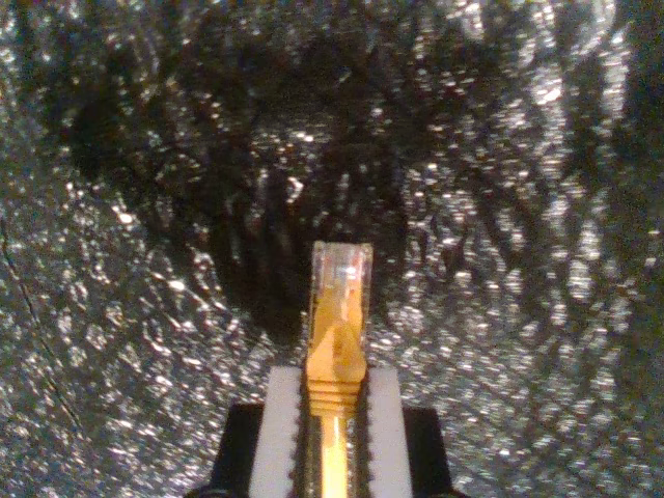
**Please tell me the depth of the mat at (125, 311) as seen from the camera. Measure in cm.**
14.6 centimeters

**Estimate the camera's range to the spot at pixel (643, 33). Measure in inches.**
5.1 inches

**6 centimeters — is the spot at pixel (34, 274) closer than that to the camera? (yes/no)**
no

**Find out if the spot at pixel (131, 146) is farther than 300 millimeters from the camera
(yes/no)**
no

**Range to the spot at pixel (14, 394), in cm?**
15.3 centimeters

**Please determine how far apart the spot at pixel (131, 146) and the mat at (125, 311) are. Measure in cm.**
4.1 centimeters

